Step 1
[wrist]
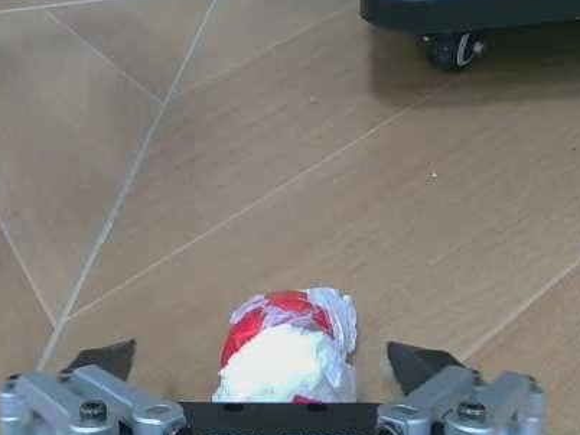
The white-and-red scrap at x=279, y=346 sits 7.8 inches from the camera.
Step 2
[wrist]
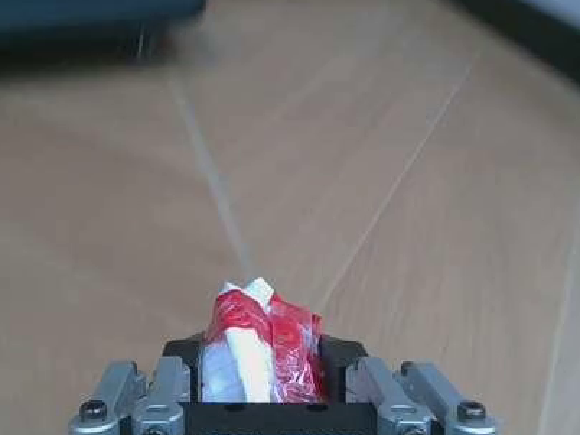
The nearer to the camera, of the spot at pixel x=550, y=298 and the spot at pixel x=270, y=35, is the spot at pixel x=550, y=298.
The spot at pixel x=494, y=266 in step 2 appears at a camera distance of 16.6 inches.
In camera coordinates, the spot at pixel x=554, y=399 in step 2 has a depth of 13.3 inches.
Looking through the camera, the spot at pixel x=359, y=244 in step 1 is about 11.6 inches away.
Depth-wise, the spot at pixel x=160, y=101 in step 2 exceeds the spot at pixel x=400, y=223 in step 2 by 4.6 inches.
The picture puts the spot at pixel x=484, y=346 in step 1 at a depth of 9.6 inches.
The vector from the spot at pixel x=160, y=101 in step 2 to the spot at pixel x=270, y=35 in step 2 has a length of 8.6 inches.
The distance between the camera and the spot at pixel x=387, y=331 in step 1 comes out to 10.0 inches.
